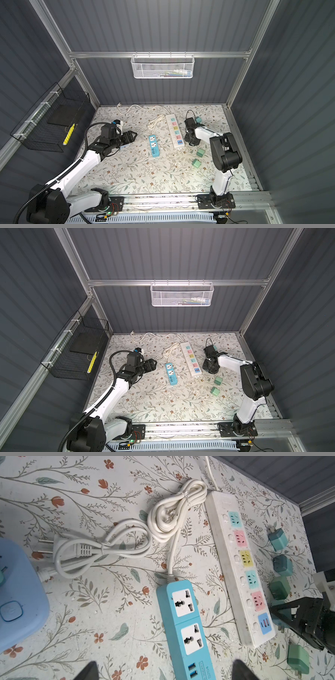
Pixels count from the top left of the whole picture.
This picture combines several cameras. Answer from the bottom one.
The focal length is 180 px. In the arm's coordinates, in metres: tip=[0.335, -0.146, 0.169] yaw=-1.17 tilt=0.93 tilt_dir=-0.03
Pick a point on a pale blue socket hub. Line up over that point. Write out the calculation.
Pale blue socket hub: at (20, 586)
Spot straight below the gripper: (101, 653)
Error right in the image ≈ -0.089 m
Error up in the image ≈ 0.061 m
Image right, in the arm's axes = (cos(yaw), sin(yaw)) = (cos(-1.17), sin(-1.17)) = (0.390, -0.921)
Image up, in the arm's axes = (-sin(yaw), cos(yaw)) = (0.921, 0.390)
Move = error right × image right + error up × image up = -0.089 × (0.390, -0.921) + 0.061 × (0.921, 0.390) = (0.021, 0.106) m
New position = tip + move = (0.335, -0.146) + (0.021, 0.106) = (0.356, -0.040) m
Length of the move = √(0.021² + 0.106²) = 0.108 m
Lined up before moving (within 0.02 m)? 0.108 ≥ 0.02, so no
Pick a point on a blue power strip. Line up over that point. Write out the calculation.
Blue power strip: at (186, 644)
Spot straight below the gripper: (101, 653)
Error right in the image ≈ 0.110 m
Error up in the image ≈ 0.009 m
Image right, in the arm's axes = (cos(yaw), sin(yaw)) = (cos(-1.17), sin(-1.17)) = (0.390, -0.921)
Image up, in the arm's axes = (-sin(yaw), cos(yaw)) = (0.921, 0.390)
Move = error right × image right + error up × image up = 0.110 × (0.390, -0.921) + 0.009 × (0.921, 0.390) = (0.051, -0.098) m
New position = tip + move = (0.335, -0.146) + (0.051, -0.098) = (0.386, -0.244) m
Length of the move = √(0.051² + (-0.098)²) = 0.110 m
Lined up before moving (within 0.02 m)? 0.110 ≥ 0.02, so no
